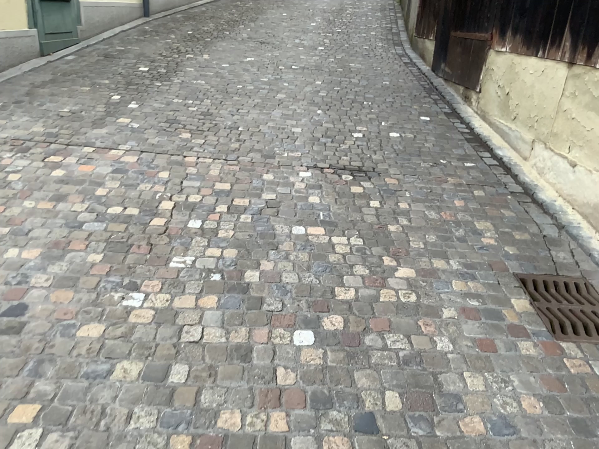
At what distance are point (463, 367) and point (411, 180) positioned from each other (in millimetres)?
1844

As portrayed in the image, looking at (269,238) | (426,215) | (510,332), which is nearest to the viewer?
(510,332)

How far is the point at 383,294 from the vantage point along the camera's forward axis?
238 cm

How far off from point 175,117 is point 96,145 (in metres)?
0.90

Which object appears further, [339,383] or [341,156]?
[341,156]

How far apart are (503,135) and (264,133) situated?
225 cm

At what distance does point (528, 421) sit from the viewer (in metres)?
1.77

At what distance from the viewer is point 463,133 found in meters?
4.70

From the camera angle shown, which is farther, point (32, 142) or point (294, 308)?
point (32, 142)

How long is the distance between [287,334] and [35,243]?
1.45m

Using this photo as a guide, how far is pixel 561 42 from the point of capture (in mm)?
3582

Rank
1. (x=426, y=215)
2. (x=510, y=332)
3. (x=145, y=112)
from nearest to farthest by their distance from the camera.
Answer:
(x=510, y=332) < (x=426, y=215) < (x=145, y=112)

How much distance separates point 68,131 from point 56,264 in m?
1.94

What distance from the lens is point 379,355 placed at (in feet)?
6.61

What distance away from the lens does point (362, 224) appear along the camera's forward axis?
296 cm

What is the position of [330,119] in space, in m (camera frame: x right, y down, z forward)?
(0.33, -0.98, 4.61)

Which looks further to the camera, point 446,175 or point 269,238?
point 446,175

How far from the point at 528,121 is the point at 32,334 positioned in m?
3.81

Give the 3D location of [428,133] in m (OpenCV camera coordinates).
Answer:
(1.24, -0.85, 4.59)

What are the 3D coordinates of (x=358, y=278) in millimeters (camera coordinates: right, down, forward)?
(317, 267, 2480)

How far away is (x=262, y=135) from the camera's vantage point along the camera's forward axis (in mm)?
4102

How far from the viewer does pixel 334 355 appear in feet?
6.55

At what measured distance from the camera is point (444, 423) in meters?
1.74
